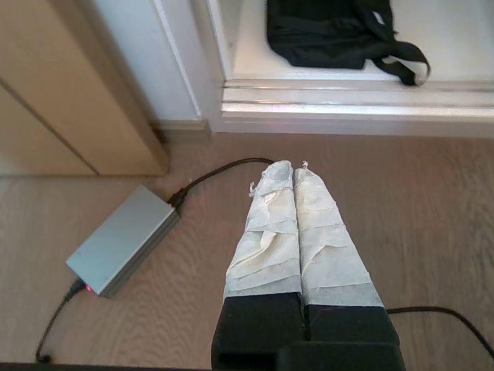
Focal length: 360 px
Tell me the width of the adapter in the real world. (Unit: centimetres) roughly 11.3 cm
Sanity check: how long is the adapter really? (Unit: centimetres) roughly 21.7 cm
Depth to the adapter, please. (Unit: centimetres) roughly 70.0 cm
